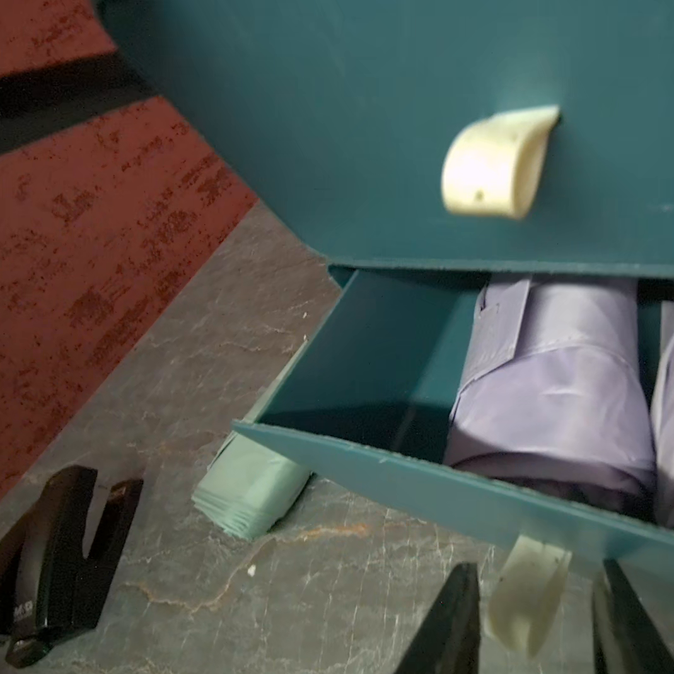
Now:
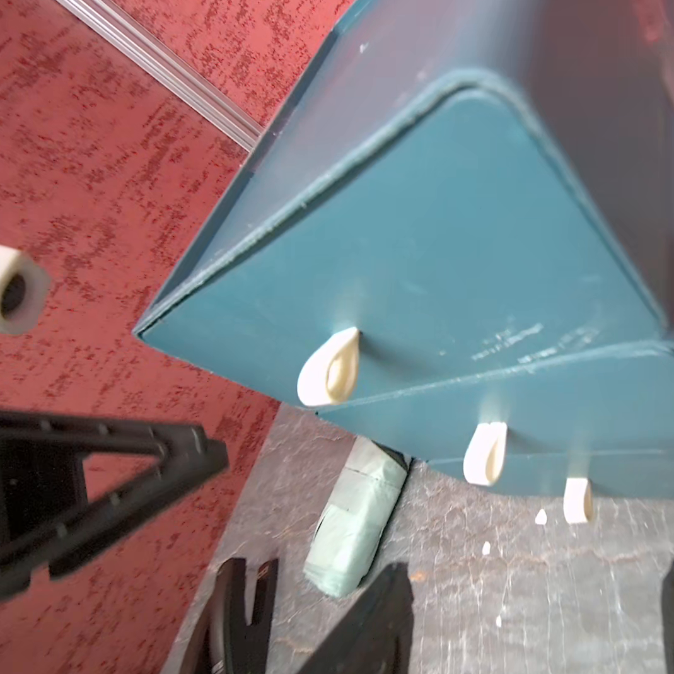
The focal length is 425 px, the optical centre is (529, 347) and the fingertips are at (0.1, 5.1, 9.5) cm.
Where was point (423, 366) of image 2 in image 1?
[604, 222]
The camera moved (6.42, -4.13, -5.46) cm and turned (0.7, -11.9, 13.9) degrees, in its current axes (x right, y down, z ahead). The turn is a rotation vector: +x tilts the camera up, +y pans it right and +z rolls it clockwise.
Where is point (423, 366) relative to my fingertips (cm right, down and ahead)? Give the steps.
In image 1: (604, 222)
Lens distortion: small
Corrected for the turn = (604, 222) rotated by (-0.7, 11.9, -13.9) degrees = (664, 195)
Parallax in x = 664 - 423 = 241 px
Pixels from centre = 664 - 529 = 135 px
Depth = (focal length × move right - pixels from centre × move ahead) / parallax = (425 × 6.42 - 135 × (-5.46)) / 241 = (2728.5 - (-737.1)) / 241 = 3465.6 / 241 = 14.4 cm
Right of the camera = (x - centre x) × depth / focal length = (423 - 529) × 14.4 / 425 = -3.6 cm
Down from the camera = (y - centre y) × depth / focal length = (366 - 347) × 14.4 / 425 = 0.6 cm
From the fingertips = (right, down, depth) - fingertips = (-3.6, 0.6, 14.4) - (0.1, 5.1, 9.5) = (-3.7, -4.5, 4.9) cm
Is that point where the fingertips would close? no
